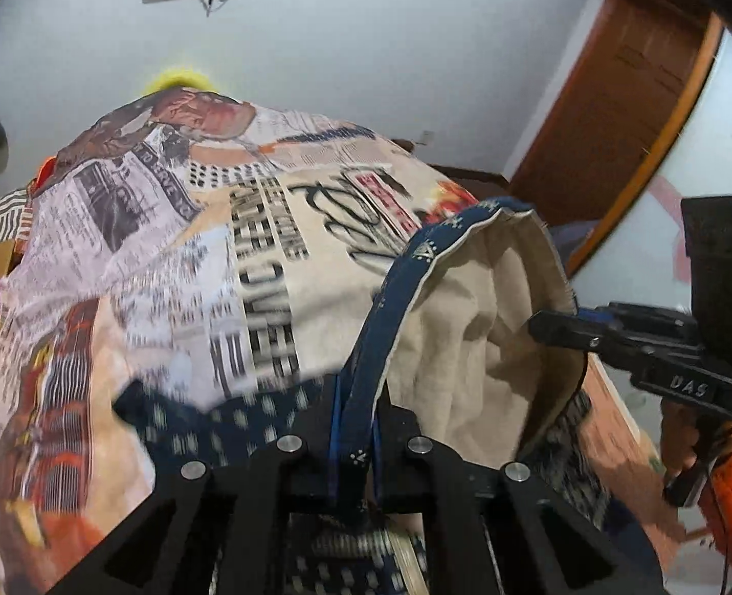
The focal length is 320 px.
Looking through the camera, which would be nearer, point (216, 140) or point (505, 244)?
point (505, 244)

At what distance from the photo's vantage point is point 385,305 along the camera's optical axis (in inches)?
4.10

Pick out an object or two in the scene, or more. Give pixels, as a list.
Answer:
- hood (474, 322)

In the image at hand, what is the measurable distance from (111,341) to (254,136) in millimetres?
411

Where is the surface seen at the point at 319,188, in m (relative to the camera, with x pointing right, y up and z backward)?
(-0.061, 0.145, -0.398)

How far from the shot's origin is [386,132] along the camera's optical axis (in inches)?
59.36

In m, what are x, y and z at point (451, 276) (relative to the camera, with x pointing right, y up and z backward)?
(0.040, 0.010, -0.144)

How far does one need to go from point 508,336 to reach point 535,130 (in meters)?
2.29

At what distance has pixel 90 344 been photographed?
21.7 centimetres

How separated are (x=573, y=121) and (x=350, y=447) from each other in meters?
2.28

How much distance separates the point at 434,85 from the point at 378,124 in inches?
15.00

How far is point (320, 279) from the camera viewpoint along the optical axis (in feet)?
0.97

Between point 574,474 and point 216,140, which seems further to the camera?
point 216,140

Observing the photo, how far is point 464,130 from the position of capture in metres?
1.68

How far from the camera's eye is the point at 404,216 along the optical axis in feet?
1.43

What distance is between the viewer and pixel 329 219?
0.36m

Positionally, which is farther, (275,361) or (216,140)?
(216,140)

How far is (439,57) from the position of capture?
119.9cm
